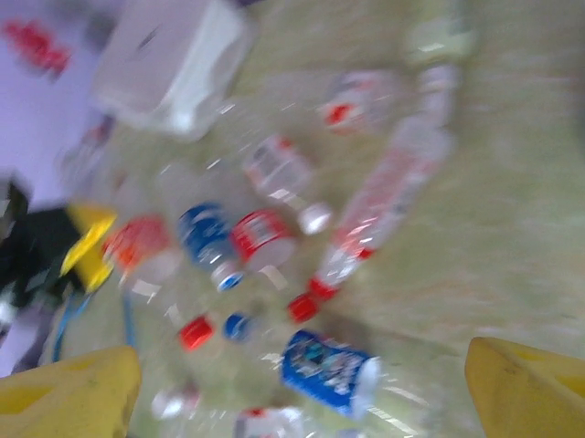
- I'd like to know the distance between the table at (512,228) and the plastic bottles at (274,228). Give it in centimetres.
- Straight line: 23.4 centimetres.
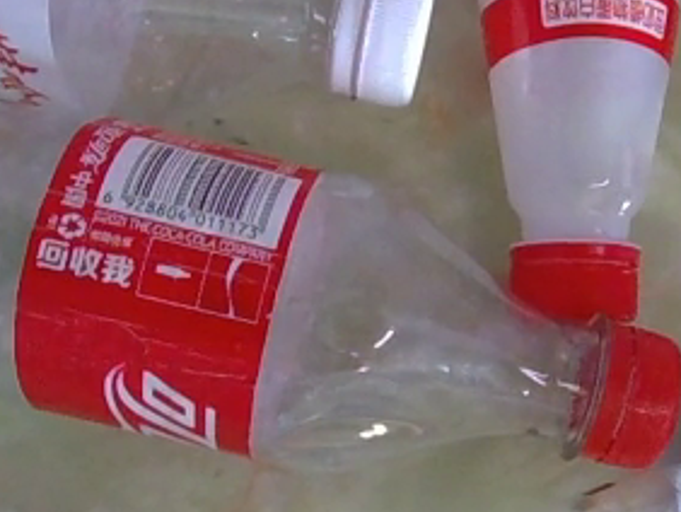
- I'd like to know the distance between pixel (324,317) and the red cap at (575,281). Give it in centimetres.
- Straight line: 6.4 centimetres.
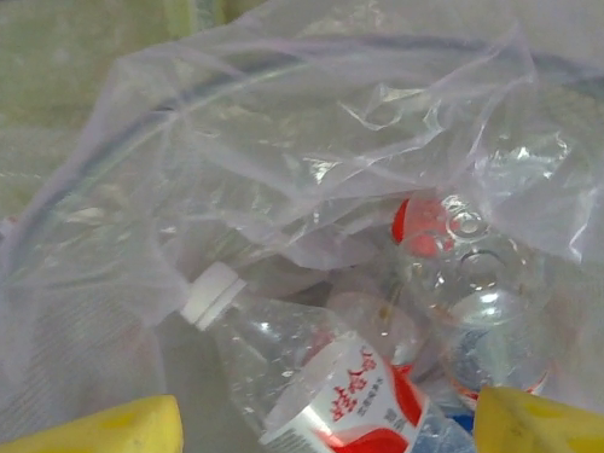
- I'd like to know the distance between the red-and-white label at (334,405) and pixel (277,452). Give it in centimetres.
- Straight line: 4.2 centimetres.
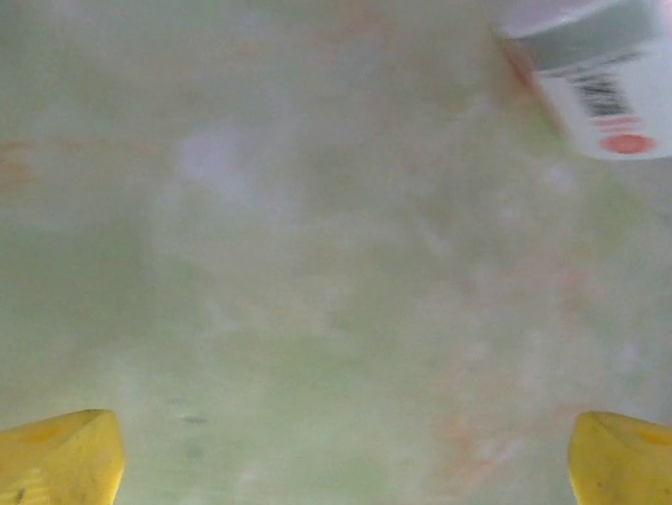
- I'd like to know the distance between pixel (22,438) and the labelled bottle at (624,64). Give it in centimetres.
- Straight line: 14.9 centimetres.
